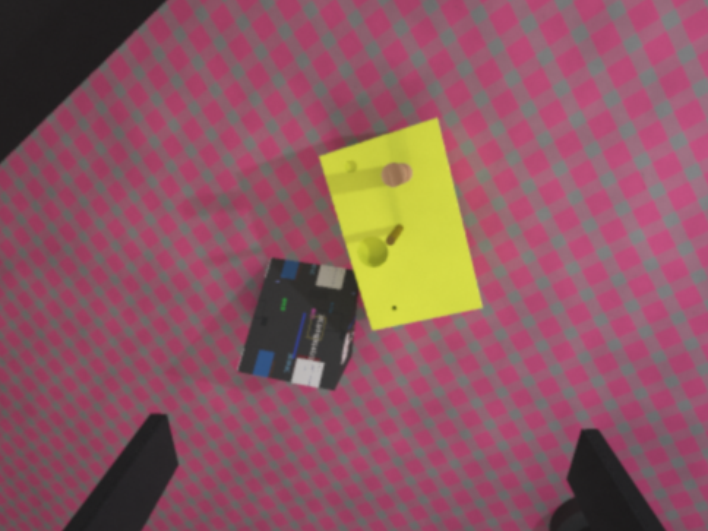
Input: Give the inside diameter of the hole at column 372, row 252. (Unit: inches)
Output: 0.9
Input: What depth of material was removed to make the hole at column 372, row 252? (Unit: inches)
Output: 0.4
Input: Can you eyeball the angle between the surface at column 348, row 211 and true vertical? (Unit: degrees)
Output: 90
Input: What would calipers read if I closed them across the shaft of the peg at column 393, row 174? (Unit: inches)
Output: 0.5
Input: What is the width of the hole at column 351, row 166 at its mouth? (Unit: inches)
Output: 0.3
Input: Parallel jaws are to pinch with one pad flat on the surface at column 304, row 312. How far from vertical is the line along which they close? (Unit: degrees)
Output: 37
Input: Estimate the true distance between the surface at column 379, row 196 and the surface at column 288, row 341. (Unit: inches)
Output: 5.8
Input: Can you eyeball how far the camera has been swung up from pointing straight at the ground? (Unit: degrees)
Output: 19
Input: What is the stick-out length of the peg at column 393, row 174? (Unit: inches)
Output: 2.1
